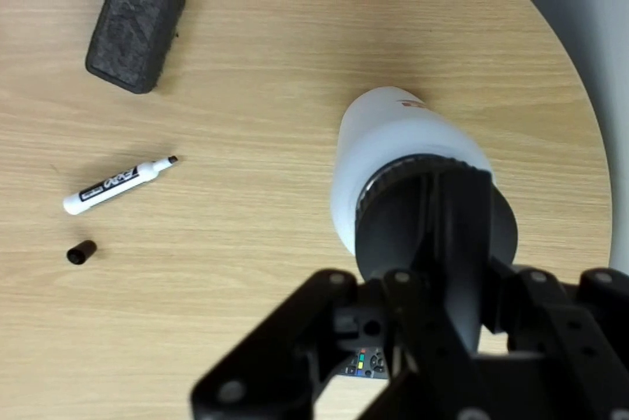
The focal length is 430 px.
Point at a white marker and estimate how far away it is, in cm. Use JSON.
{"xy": [120, 182], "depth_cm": 40.6}
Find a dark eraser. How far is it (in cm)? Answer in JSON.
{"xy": [133, 46], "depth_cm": 35.5}
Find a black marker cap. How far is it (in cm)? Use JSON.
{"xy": [82, 252], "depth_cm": 42.3}
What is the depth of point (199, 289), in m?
0.468
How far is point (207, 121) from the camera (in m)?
0.405
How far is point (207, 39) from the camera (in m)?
0.380
